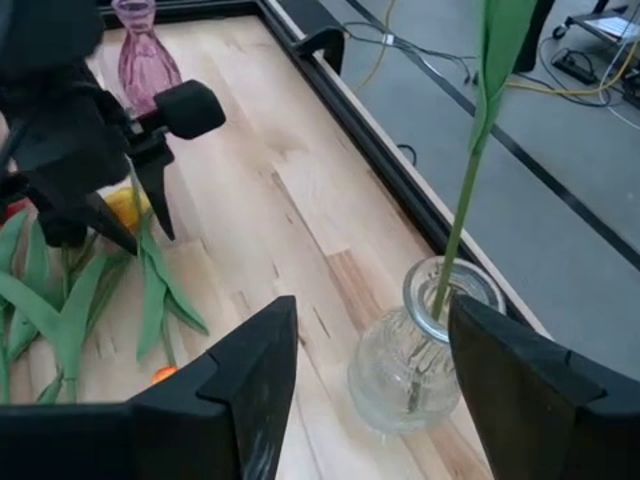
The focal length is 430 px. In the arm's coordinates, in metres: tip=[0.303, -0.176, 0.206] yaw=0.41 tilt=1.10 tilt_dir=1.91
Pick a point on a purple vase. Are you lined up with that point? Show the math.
Purple vase: pixel (148, 72)
Spot straight below the gripper: below the image
Error right in the image ≈ -0.178 m
Error up in the image ≈ 0.351 m
Image right, in the arm's axes = (cos(yaw), sin(yaw)) = (cos(0.41), sin(0.41)) = (0.917, 0.399)
Image up, in the arm's axes = (-sin(yaw), cos(yaw)) = (-0.399, 0.917)
Move = error right × image right + error up × image up = -0.178 × (0.917, 0.399) + 0.351 × (-0.399, 0.917) = (-0.303, 0.251) m
Target = tip + move = (0.303, -0.176) + (-0.303, 0.251) = (0.000, 0.075) m
Distance to move = √((-0.303)² + 0.251²) = 0.393 m
Lined up (within 0.02 m)? 0.393 ≥ 0.02, so no
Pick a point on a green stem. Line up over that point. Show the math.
Green stem: pixel (471, 172)
Spot straight below the gripper: below the image
Error right in the image ≈ 0.051 m
Error up in the image ≈ 0.087 m
Image right, in the arm's axes = (cos(yaw), sin(yaw)) = (cos(0.41), sin(0.41)) = (0.917, 0.399)
Image up, in the arm's axes = (-sin(yaw), cos(yaw)) = (-0.399, 0.917)
Move = error right × image right + error up × image up = 0.051 × (0.917, 0.399) + 0.087 × (-0.399, 0.917) = (0.012, 0.100) m
Target = tip + move = (0.303, -0.176) + (0.012, 0.100) = (0.315, -0.076) m
Distance to move = √(0.012² + 0.100²) = 0.101 m
Lined up to begin with (within 0.02 m)? 0.101 ≥ 0.02, so no
